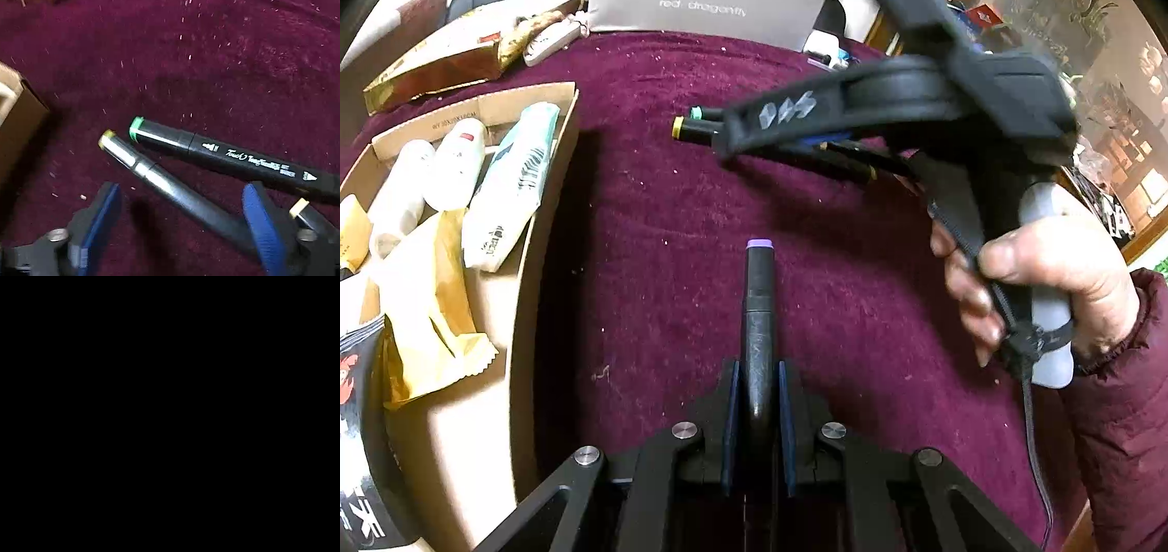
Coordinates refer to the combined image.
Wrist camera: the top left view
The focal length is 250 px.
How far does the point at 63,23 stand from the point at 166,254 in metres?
0.230

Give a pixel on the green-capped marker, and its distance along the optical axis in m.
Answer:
(249, 168), 0.120 m

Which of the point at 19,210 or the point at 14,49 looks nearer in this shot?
the point at 19,210

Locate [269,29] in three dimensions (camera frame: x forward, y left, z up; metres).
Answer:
(0.173, -0.080, 0.087)

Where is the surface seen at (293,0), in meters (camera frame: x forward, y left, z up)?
(0.185, -0.116, 0.129)

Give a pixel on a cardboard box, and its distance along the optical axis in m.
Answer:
(6, 142), 0.139 m

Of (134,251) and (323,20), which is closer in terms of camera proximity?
(134,251)

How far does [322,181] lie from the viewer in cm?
11.0

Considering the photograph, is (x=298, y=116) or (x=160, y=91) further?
(x=160, y=91)

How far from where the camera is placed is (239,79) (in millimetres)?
158

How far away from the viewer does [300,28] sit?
0.170m

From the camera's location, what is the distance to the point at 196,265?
4.54 inches

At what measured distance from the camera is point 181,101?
15.7 centimetres

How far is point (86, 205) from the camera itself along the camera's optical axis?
0.451 feet

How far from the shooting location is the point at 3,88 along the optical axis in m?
0.188

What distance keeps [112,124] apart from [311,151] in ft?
0.413

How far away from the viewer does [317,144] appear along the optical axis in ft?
0.428

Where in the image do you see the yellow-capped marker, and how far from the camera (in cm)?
(153,174), 12.6 cm

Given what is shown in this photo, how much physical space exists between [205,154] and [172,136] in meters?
0.020

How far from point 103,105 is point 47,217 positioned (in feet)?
0.278
